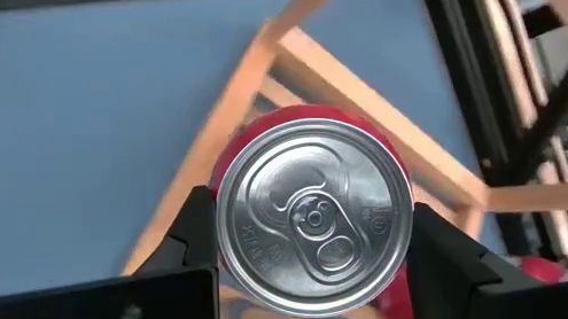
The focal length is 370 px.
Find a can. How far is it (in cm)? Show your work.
Location: (311, 184)
Edges: (298, 106), (329, 315)
Span in the image = sqrt((329 - 298)**2 + (315 - 106)**2) = 211 px
Actual span ~ 5.3 cm
Distance from the camera = focal length * actual span / span in the image = 370 * 5.3 / 211 = 9.3 cm
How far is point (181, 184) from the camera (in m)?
0.197
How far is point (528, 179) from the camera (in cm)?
32.9
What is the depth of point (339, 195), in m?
0.094
